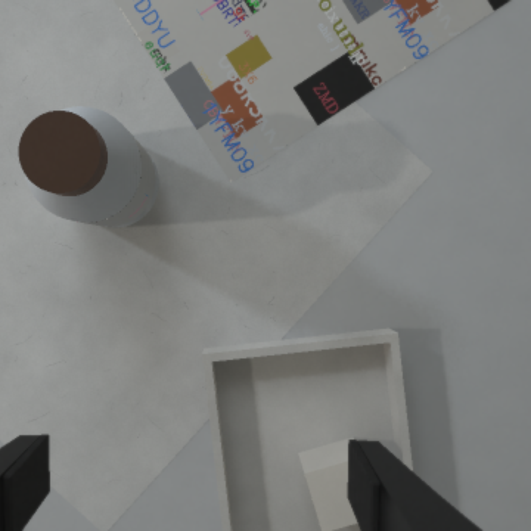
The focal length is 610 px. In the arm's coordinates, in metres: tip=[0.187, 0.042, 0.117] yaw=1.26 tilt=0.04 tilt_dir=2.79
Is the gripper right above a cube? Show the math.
Cube: pixel (329, 484)
Spot straight below the gripper: (217, 357)
Error right in the image: about 0.054 m
Error up in the image: about -0.055 m
Image right, in the arm's axes = (cos(yaw), sin(yaw)) = (cos(1.26), sin(1.26)) = (0.306, 0.952)
Image up, in the arm's axes = (-sin(yaw), cos(yaw)) = (-0.952, 0.306)
Move = error right * image right + error up * image up = 0.054 * (0.306, 0.952) + (-0.055) * (-0.952, 0.306) = (0.069, 0.035) m
Goal = tip + move = (0.187, 0.042) + (0.069, 0.035) = (0.256, 0.077) m
Length of the move = sqrt(0.069^2 + 0.035^2) = 0.077 m
Lined up (within 0.02 m)? 0.077 >= 0.02, so no
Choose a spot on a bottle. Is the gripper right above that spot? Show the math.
Bottle: pixel (87, 167)
Spot straight below the gripper: (217, 357)
Error right in the image: about -0.044 m
Error up in the image: about 0.086 m
Image right, in the arm's axes = (cos(yaw), sin(yaw)) = (cos(1.26), sin(1.26)) = (0.306, 0.952)
Image up, in the arm's axes = (-sin(yaw), cos(yaw)) = (-0.952, 0.306)
Move = error right * image right + error up * image up = -0.044 * (0.306, 0.952) + 0.086 * (-0.952, 0.306) = (-0.095, -0.016) m
Goal = tip + move = (0.187, 0.042) + (-0.095, -0.016) = (0.092, 0.026) m
Length of the move = sqrt((-0.095)^2 + (-0.016)^2) = 0.096 m
Lined up (within 0.02 m)? 0.096 >= 0.02, so no
